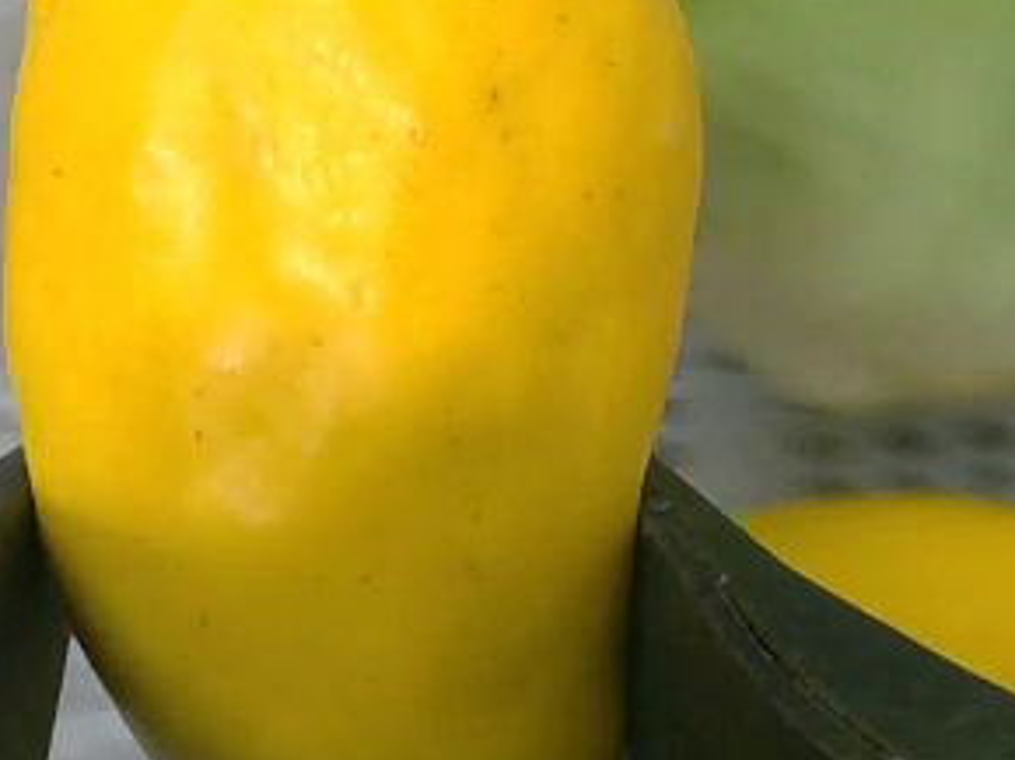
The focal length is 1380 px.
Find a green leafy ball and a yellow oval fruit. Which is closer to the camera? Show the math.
Green leafy ball: at (953, 110), depth ≈ 20.8 cm
Yellow oval fruit: at (355, 250), depth ≈ 10.0 cm
Comparison: 10.0 < 20.8
Answer: yellow oval fruit
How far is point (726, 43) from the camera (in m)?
0.226
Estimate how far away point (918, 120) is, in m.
0.209
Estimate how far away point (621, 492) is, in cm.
11.7
